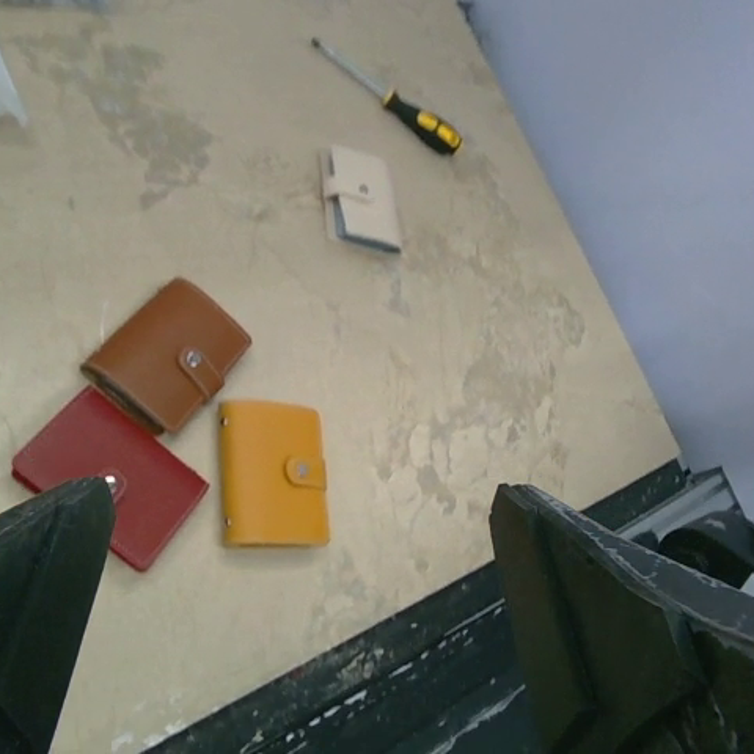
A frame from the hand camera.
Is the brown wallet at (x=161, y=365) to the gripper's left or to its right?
Left.
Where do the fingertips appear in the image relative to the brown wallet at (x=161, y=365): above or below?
Below.
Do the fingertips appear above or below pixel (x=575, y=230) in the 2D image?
Below.
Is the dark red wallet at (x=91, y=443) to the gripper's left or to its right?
Left.
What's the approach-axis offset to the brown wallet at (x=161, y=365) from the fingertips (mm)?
Approximately 240 mm.
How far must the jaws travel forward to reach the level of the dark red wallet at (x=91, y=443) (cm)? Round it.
Approximately 17 cm.
